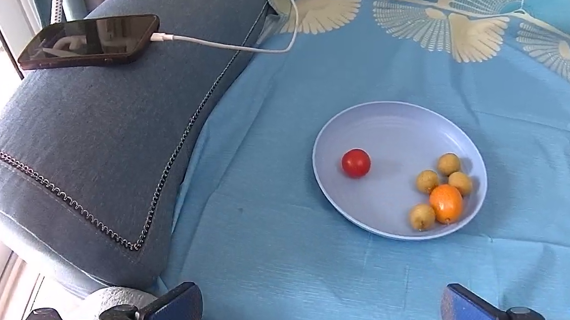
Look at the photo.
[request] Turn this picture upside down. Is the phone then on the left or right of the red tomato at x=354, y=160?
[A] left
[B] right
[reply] B
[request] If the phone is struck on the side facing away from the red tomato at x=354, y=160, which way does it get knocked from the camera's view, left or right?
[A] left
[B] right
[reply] B
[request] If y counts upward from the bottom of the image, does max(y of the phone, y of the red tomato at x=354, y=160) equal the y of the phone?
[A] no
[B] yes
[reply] B
